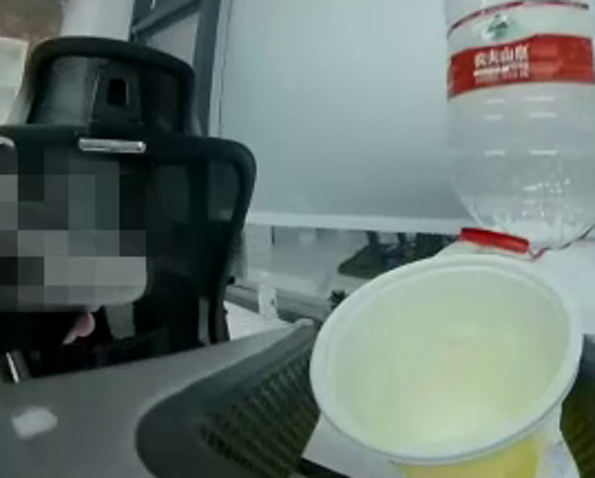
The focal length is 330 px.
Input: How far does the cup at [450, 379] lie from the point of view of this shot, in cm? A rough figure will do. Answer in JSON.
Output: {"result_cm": 9}
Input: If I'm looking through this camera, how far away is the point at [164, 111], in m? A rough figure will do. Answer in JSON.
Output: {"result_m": 0.58}
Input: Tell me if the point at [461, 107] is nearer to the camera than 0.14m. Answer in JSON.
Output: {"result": false}
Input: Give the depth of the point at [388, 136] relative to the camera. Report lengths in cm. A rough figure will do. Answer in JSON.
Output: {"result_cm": 98}
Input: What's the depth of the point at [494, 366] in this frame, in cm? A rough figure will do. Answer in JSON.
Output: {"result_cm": 8}
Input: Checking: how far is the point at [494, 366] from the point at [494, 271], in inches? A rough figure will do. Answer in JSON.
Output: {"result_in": 1}
